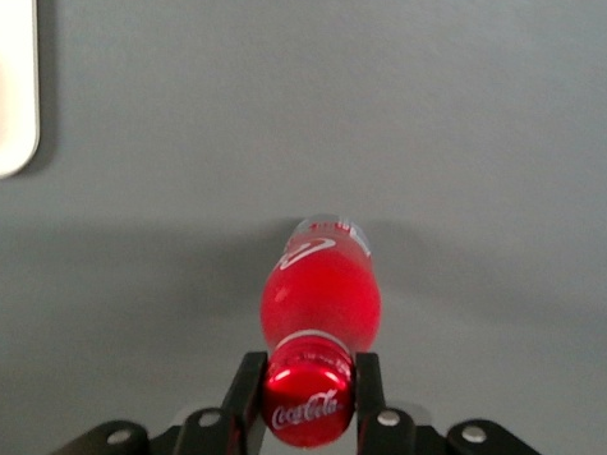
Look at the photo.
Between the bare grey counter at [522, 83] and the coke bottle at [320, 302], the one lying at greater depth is the bare grey counter.
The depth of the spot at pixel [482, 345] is 0.39 meters.
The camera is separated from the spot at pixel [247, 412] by 0.12 meters.
